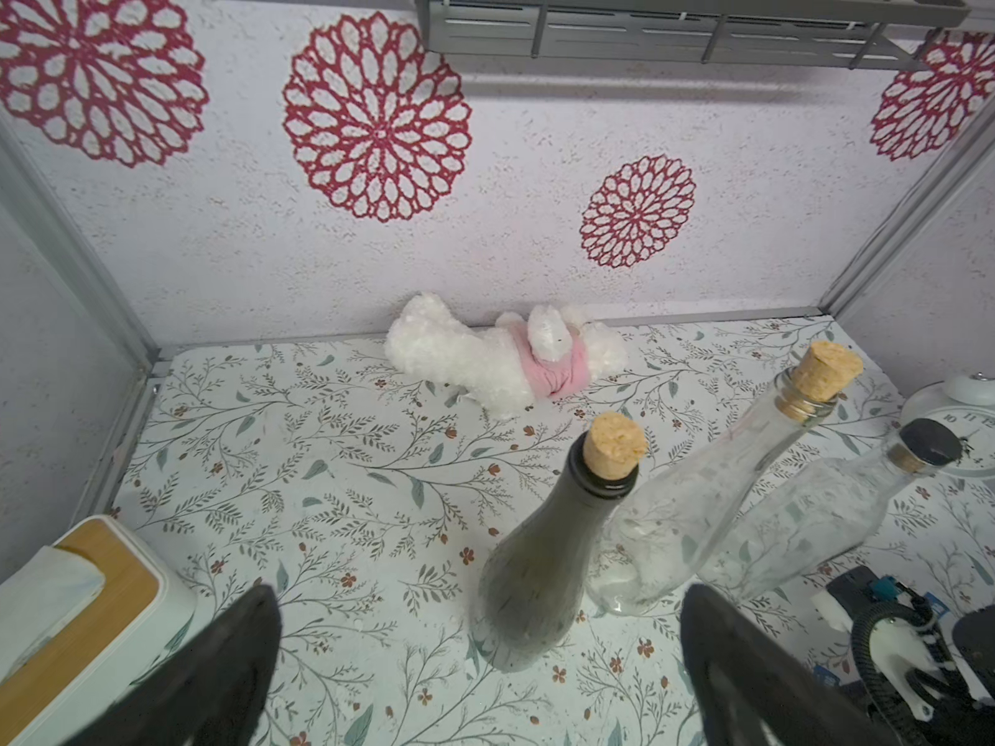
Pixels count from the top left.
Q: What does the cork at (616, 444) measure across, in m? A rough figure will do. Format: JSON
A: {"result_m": 0.02}
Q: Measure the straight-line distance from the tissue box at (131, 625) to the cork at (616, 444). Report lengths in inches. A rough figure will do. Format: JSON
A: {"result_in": 17}
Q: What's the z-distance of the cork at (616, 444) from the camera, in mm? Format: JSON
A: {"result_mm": 161}
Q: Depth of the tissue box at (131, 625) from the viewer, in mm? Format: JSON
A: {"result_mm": 344}
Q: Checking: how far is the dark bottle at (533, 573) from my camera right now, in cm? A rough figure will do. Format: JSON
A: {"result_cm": 25}
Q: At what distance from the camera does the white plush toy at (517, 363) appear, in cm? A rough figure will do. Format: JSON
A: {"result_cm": 50}
